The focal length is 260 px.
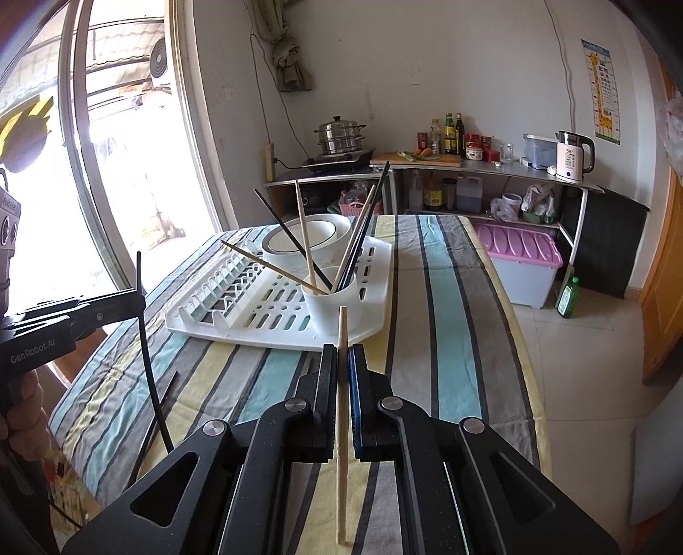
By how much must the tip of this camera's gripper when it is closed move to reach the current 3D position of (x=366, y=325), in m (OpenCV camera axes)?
(0.031, 0.011, 0.188)

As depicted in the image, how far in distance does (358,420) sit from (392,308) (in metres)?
0.30

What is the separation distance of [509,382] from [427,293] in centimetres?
18.5

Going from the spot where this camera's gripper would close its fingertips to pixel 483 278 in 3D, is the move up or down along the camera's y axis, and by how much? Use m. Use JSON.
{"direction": "up", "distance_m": 0.050}

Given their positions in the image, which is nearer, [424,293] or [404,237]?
[424,293]

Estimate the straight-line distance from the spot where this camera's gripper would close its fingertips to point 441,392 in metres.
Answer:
0.17

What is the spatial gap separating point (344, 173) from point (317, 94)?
30.41 inches

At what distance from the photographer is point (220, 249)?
659 mm

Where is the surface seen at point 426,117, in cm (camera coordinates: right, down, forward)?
(52.1, -101.2, 127.6)

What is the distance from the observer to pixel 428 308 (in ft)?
1.15

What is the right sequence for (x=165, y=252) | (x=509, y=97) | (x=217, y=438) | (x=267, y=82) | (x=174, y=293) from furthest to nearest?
(x=165, y=252) > (x=267, y=82) > (x=509, y=97) > (x=174, y=293) > (x=217, y=438)

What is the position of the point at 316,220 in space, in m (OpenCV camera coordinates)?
(-0.043, -0.122, 0.475)

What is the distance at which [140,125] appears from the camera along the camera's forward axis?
1.86 metres

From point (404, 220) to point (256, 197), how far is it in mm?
1076

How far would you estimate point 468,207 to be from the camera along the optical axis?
53.57 inches

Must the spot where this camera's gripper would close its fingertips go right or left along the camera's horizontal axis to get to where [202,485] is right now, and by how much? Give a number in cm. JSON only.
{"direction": "left", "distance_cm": 3.4}

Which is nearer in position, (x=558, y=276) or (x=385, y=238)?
(x=385, y=238)

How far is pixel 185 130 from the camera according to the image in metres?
1.02

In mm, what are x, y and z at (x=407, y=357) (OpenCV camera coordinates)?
(79, 81, 289)

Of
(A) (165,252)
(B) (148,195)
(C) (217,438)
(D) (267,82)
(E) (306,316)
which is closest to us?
(C) (217,438)

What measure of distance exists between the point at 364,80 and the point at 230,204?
1133mm

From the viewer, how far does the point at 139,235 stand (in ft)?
9.19

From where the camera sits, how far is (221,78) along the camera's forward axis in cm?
94.9

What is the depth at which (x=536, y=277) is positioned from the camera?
1058 millimetres

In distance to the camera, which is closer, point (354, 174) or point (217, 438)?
point (217, 438)

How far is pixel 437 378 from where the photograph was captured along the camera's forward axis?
25.7 centimetres

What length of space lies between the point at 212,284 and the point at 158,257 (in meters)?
3.08
